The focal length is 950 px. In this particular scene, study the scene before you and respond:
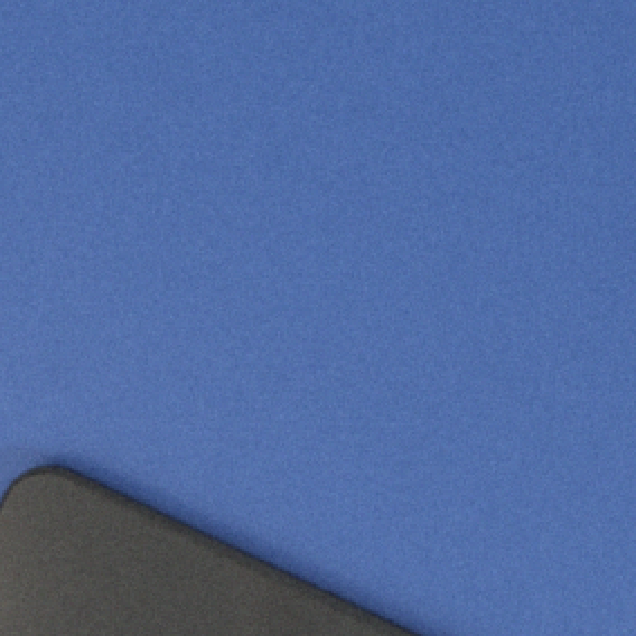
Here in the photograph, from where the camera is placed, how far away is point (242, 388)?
20.5 centimetres

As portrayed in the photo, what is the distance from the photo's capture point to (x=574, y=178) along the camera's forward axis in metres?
0.214

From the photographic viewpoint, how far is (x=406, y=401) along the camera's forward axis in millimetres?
208

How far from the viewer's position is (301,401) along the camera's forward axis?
0.206 m

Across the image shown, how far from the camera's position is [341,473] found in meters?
0.206

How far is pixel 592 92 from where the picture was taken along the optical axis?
215mm

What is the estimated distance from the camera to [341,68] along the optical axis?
21.1cm

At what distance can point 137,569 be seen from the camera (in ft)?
0.633
